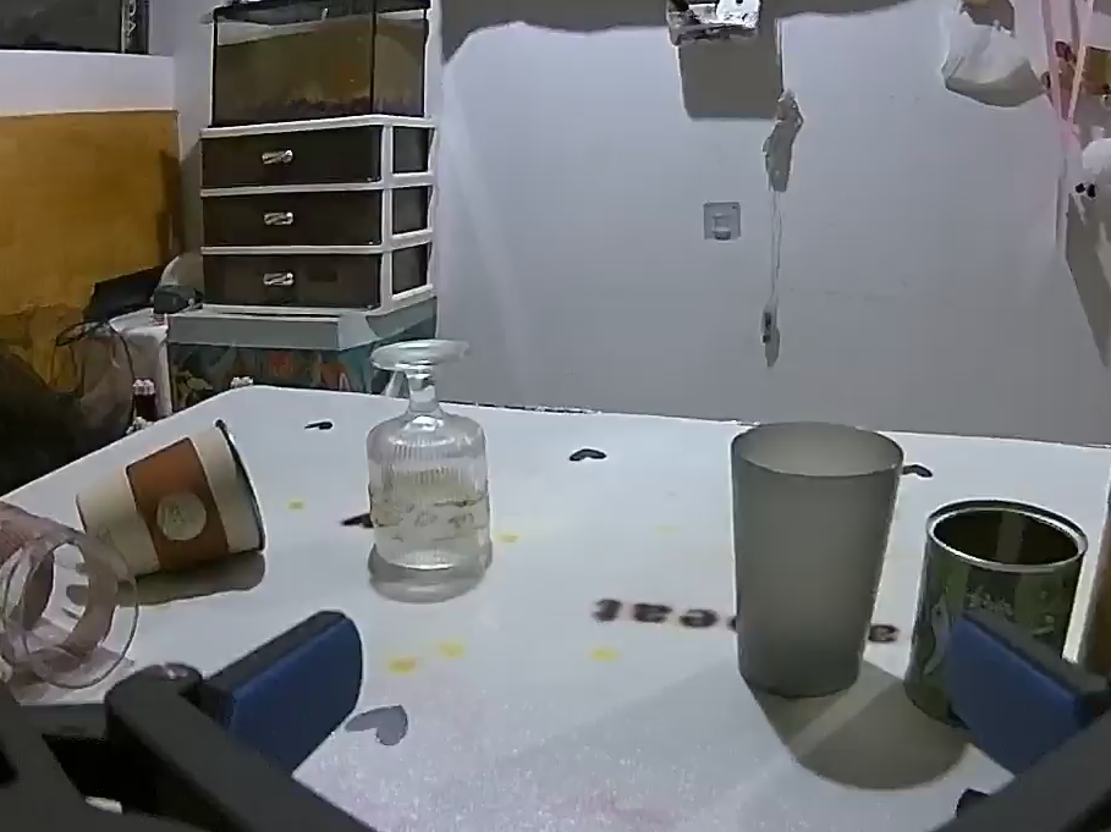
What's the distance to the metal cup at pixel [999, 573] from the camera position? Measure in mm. 345 millimetres.
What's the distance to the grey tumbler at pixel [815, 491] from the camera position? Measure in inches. 14.3 inches.
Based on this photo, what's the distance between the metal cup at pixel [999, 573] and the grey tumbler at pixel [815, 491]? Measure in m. 0.083 metres.
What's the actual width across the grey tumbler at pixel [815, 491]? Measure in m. 0.065 metres.
